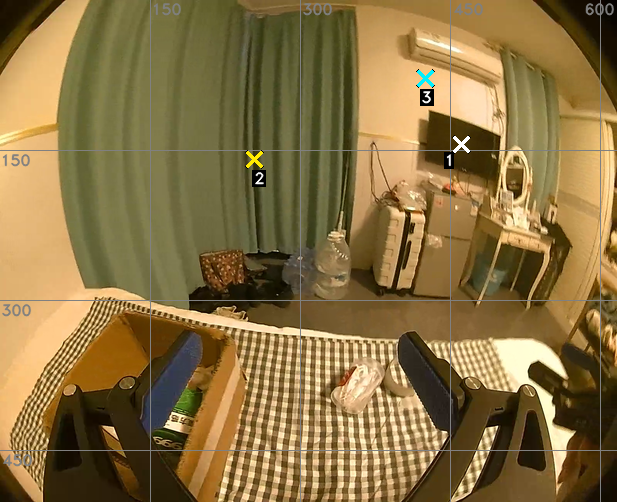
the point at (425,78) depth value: 4.1ft
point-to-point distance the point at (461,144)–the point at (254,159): 5.6ft
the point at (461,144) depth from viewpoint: 4.4ft
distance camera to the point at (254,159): 6.0ft
